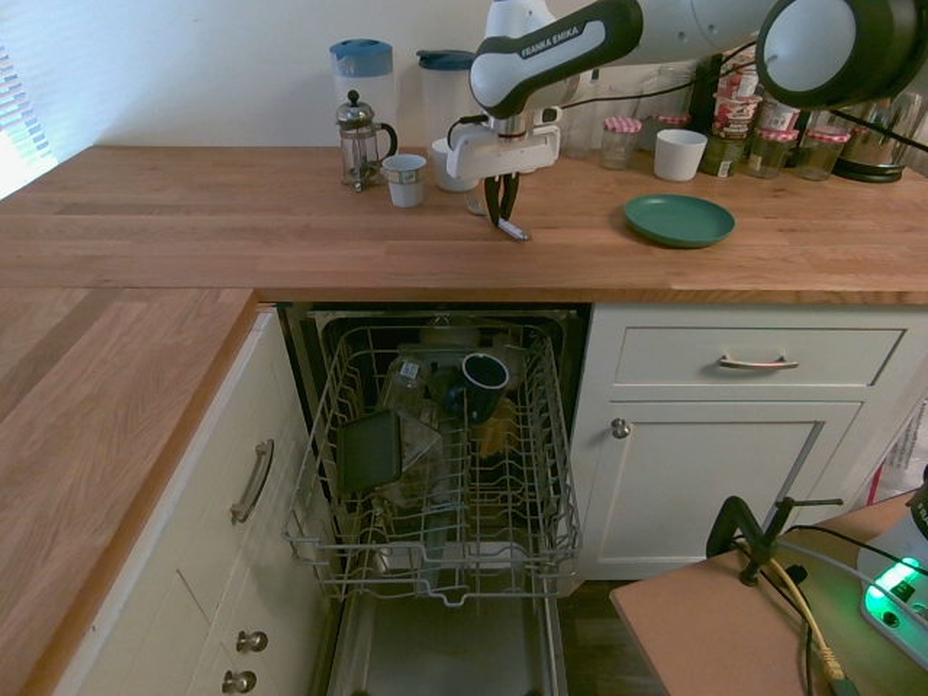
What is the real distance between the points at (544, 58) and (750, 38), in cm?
21.8
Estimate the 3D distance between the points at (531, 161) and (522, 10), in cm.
23.3
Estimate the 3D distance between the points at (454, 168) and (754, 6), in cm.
46.8
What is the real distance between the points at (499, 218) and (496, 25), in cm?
30.3
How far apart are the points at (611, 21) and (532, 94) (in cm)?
14.0
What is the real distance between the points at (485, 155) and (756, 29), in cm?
43.5
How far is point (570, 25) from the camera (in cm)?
64.0
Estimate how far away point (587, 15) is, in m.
0.623
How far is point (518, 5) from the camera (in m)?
0.786
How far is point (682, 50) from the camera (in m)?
0.612
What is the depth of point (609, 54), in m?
0.626
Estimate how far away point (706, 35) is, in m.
0.586
